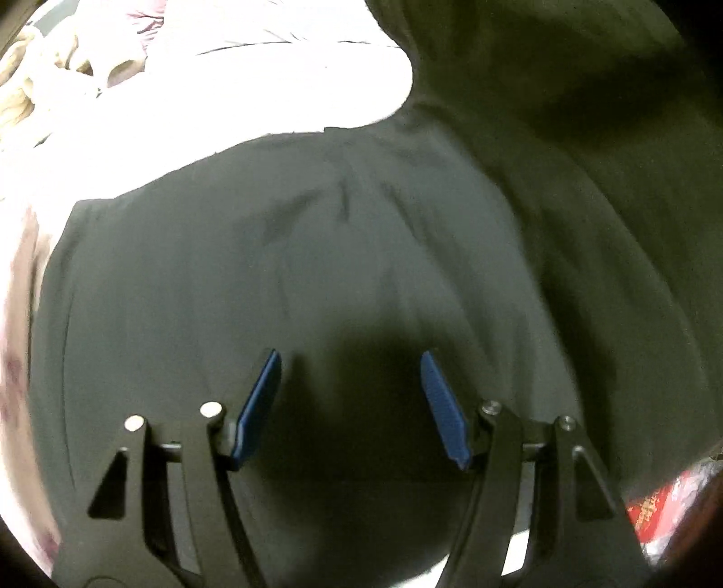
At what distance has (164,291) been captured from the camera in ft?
0.56

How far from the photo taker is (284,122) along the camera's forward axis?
28.9cm

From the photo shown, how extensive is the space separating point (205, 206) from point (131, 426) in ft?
0.65

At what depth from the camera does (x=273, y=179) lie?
0.766 feet

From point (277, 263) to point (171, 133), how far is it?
247mm

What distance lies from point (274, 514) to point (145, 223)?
246mm

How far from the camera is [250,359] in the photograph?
163 millimetres

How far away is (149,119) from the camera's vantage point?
244 mm

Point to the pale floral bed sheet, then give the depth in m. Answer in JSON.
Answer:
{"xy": [253, 91], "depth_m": 0.283}

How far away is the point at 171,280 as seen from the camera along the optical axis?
176mm

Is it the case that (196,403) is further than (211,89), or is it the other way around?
(211,89)

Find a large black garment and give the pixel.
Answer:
(316, 253)

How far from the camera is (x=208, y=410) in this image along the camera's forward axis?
7.3cm

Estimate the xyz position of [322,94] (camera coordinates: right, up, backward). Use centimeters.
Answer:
(-3.7, 25.8, -31.3)

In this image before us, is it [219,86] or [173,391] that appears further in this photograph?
[219,86]

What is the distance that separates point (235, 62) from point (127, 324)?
16.88 inches

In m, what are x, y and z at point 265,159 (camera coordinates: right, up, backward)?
(-0.084, 0.123, -0.244)

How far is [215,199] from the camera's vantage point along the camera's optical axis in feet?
0.71

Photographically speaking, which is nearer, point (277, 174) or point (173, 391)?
point (173, 391)
